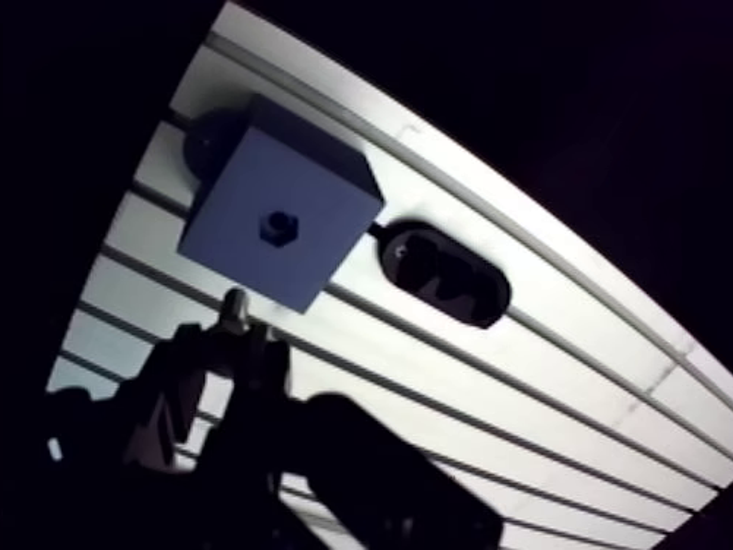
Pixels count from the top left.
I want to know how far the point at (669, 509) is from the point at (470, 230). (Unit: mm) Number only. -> 546
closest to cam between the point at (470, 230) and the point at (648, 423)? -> point at (470, 230)
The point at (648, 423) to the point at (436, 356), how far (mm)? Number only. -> 268
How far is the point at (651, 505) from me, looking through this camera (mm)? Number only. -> 602
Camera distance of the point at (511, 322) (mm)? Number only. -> 407
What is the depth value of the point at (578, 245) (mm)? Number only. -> 378
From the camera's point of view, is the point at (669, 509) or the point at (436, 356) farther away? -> point at (669, 509)
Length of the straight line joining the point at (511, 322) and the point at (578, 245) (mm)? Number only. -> 77
